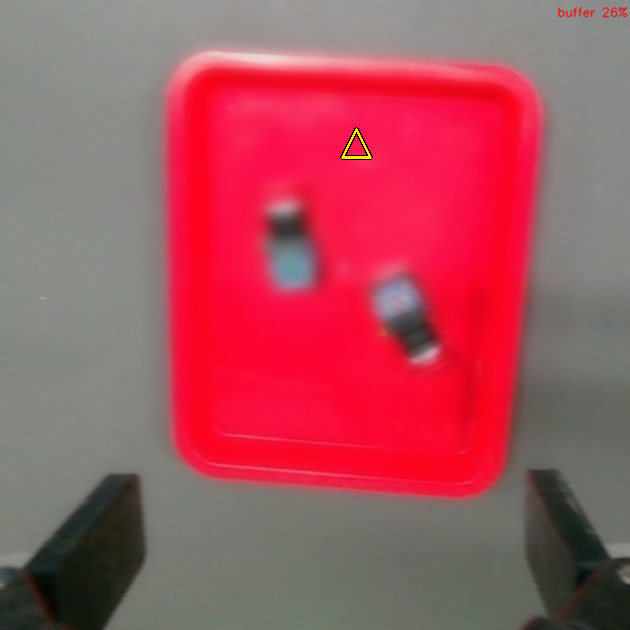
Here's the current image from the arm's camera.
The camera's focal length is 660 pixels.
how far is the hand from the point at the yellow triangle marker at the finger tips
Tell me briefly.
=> The point at the yellow triangle marker sits 36.2 cm from the gripper's fingertips.
